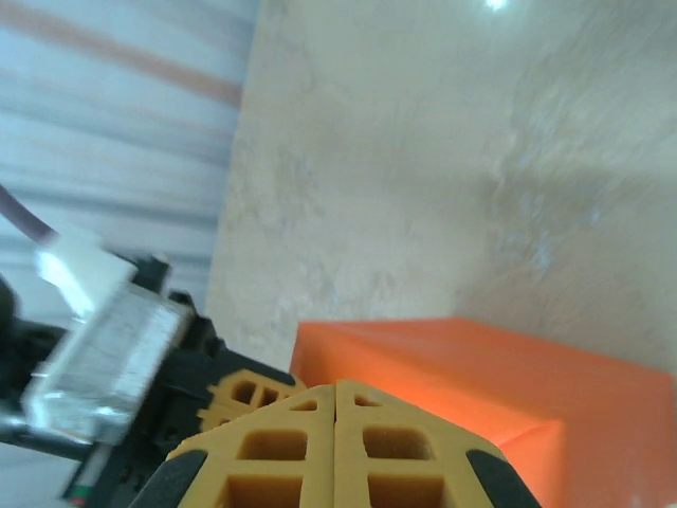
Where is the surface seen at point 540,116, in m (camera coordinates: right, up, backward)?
(0.145, 0.095, -0.294)

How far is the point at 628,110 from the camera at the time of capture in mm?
252

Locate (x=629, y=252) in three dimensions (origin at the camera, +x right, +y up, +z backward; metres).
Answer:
(0.174, -0.001, -0.244)

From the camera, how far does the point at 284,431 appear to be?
0.072 metres

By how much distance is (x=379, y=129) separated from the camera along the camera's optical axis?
0.420m

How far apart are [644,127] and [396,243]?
203 millimetres

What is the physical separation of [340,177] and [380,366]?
0.308 meters

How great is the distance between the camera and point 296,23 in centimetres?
56.9

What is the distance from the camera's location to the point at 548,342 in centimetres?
26.7

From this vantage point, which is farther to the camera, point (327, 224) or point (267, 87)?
point (267, 87)

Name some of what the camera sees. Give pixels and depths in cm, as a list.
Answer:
- paper [476,370]: 17.4 cm

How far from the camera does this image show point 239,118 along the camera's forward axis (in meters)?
0.677

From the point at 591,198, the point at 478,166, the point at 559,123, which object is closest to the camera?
the point at 591,198

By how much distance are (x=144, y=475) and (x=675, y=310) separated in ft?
0.902

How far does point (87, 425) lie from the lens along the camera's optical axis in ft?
0.449

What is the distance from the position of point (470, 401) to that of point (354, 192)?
316mm

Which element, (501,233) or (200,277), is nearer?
(501,233)

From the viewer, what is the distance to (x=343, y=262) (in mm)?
444
